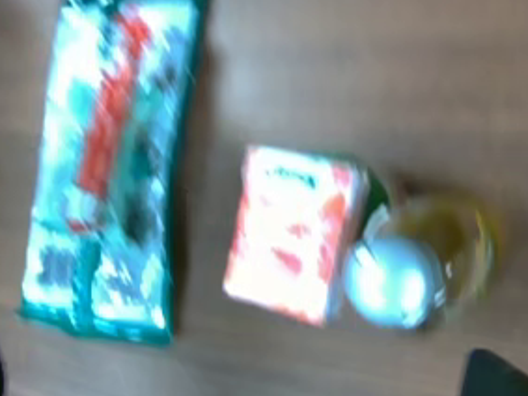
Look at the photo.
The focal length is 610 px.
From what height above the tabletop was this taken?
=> about 37.4 centimeters
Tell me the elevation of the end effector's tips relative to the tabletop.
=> about 28.8 centimeters
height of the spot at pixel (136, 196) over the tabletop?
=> about 2.0 centimeters
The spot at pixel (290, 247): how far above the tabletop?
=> about 11.0 centimeters
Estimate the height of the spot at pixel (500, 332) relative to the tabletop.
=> about 0.0 centimeters
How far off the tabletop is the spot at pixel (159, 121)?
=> about 1.9 centimeters
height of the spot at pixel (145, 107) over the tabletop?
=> about 3.0 centimeters
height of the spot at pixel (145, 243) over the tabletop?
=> about 1.6 centimeters
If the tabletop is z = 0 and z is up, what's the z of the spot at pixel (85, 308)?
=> about 1.6 centimeters
